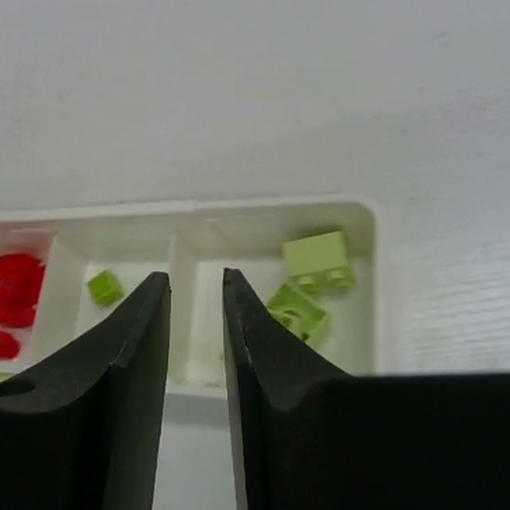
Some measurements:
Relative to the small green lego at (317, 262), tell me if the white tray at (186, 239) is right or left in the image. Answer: Left.
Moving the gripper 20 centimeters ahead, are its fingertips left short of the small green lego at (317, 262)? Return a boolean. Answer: False
